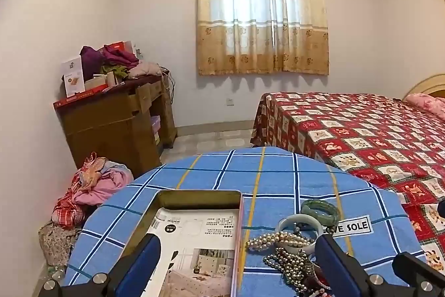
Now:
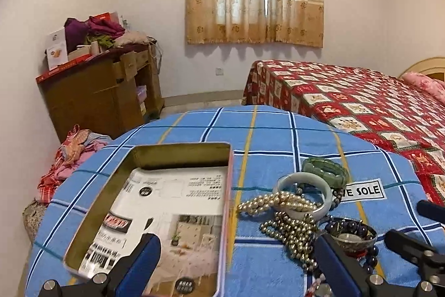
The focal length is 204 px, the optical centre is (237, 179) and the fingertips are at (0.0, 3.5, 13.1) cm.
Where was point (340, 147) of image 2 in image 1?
[336, 187]
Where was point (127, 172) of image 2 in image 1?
[154, 211]
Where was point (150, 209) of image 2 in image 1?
[175, 244]
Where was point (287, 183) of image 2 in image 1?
[287, 223]
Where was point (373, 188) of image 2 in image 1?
[361, 223]
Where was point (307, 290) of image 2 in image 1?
out of view
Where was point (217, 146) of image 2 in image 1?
[229, 193]
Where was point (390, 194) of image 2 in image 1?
[377, 228]
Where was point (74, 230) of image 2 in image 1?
[113, 260]
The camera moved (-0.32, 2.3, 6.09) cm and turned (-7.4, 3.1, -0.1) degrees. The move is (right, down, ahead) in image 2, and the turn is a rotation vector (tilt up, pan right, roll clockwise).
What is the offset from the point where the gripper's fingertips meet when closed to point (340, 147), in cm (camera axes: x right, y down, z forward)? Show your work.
Match in image 1: (336, 187)
Lens distortion: too large to triangulate
Estimated depth ≈ 31.2 cm
Right of the camera ≈ 17.6 cm
Down from the camera ≈ -5.4 cm
From the fingertips = (right, down, depth) − fingertips = (17.6, -5.4, 31.2) − (0.0, 3.5, 13.1) = (17.6, -8.9, 18.1) cm
If I closed now, would that point be between the fingertips? no
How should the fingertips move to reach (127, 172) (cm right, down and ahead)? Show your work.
Match in image 1: (154, 211)
Lens distortion: too large to triangulate
Estimated depth ≈ 26.0 cm
Right of the camera ≈ -15.6 cm
Down from the camera ≈ -0.9 cm
From the fingertips = (right, down, depth) − fingertips = (-15.6, -0.9, 26.0) − (0.0, 3.5, 13.1) = (-15.6, -4.4, 12.9) cm
If I closed now, would that point be between the fingertips? no
